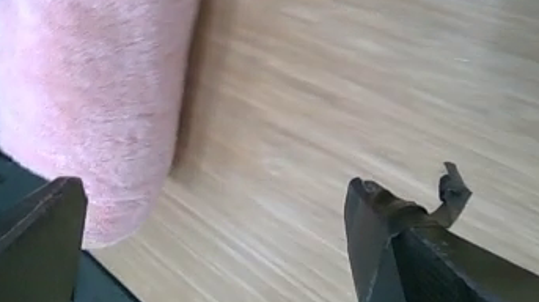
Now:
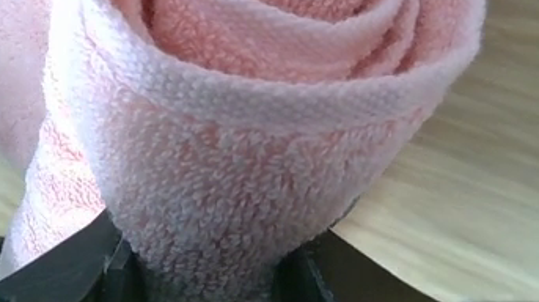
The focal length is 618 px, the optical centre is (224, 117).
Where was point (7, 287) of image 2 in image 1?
on the gripper
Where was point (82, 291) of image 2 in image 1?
on the gripper
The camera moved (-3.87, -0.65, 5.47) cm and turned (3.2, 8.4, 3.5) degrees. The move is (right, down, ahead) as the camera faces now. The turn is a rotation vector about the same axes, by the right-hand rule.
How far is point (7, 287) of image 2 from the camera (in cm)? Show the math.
In image 1: it moves with the camera, so can't triangulate
Depth by eye ≈ 8.0 cm
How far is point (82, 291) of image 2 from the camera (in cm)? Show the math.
In image 1: it moves with the camera, so can't triangulate
Depth by eye ≈ 7.8 cm
